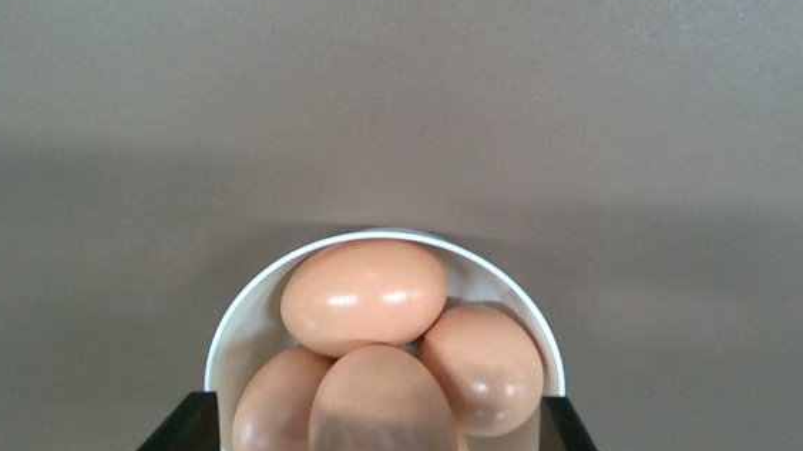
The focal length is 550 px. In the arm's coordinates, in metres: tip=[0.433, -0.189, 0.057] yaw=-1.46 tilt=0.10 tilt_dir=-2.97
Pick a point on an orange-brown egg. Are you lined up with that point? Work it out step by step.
Orange-brown egg: pixel (358, 293)
Going straight down, the gripper lands at: (384, 407)
Gap right in the picture ≈ -0.009 m
Gap up in the picture ≈ 0.025 m
Picture right, in the arm's axes = (cos(yaw), sin(yaw)) = (cos(-1.46), sin(-1.46)) = (0.111, -0.994)
Picture up, in the arm's axes = (-sin(yaw), cos(yaw)) = (0.994, 0.111)
Move = gap right × picture right + gap up × picture up = -0.009 × (0.111, -0.994) + 0.025 × (0.994, 0.111) = (0.024, 0.012) m
New position = tip + move = (0.433, -0.189) + (0.024, 0.012) = (0.457, -0.177) m
Length of the move = √(0.024² + 0.012²) = 0.027 m
Lined up (within 0.02 m)? 0.027 ≥ 0.02, so no
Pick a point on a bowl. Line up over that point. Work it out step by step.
Bowl: pixel (251, 333)
Going straight down, the gripper lands at: (384, 407)
Gap right in the picture ≈ -0.050 m
Gap up in the picture ≈ 0.007 m
Picture right, in the arm's axes = (cos(yaw), sin(yaw)) = (cos(-1.46), sin(-1.46)) = (0.111, -0.994)
Picture up, in the arm's axes = (-sin(yaw), cos(yaw)) = (0.994, 0.111)
Move = gap right × picture right + gap up × picture up = -0.050 × (0.111, -0.994) + 0.007 × (0.994, 0.111) = (0.001, 0.050) m
New position = tip + move = (0.433, -0.189) + (0.001, 0.050) = (0.434, -0.139) m
Length of the move = √(0.001² + 0.050²) = 0.050 m
Lined up to begin with (within 0.02 m)? 0.050 ≥ 0.02, so no
